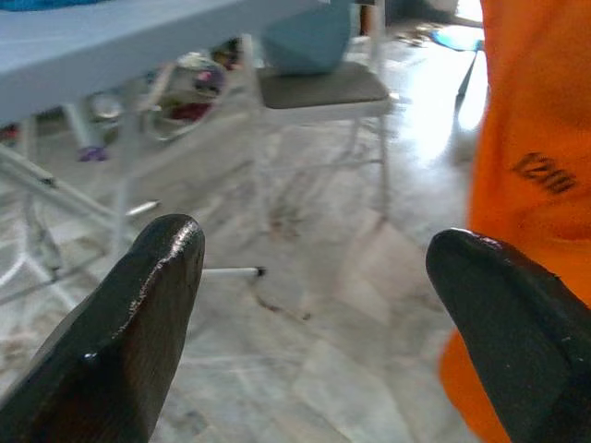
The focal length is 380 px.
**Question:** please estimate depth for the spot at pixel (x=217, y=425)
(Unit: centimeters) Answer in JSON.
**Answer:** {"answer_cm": 77.7}

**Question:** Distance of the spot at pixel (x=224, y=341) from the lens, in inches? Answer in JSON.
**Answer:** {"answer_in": 35.6}

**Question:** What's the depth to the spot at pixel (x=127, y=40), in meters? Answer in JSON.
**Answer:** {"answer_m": 0.387}

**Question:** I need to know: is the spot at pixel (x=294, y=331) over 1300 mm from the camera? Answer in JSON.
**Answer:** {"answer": false}

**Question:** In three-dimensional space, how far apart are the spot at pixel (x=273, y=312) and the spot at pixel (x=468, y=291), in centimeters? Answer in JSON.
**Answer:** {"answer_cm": 90.9}

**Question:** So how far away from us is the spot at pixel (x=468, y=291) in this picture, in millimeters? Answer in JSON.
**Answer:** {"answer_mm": 87}

